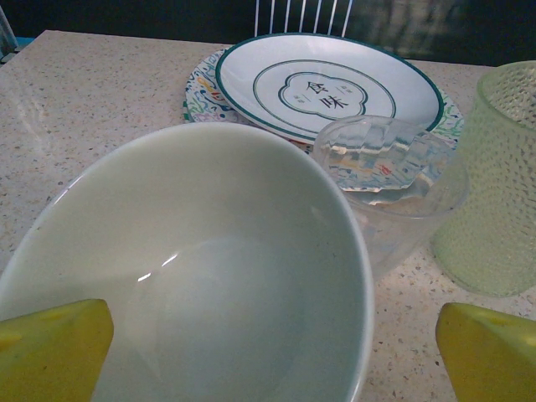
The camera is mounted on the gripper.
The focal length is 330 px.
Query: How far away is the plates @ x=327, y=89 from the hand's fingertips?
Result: 26.9 cm.
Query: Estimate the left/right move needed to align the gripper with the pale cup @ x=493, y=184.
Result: Right by 10.6 cm.
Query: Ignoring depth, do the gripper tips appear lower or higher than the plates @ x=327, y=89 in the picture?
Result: Lower.
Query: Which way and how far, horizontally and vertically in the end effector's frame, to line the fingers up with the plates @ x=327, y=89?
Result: Right by 5.2 cm, up by 2.6 cm.
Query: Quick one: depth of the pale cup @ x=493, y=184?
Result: 15.5 cm.
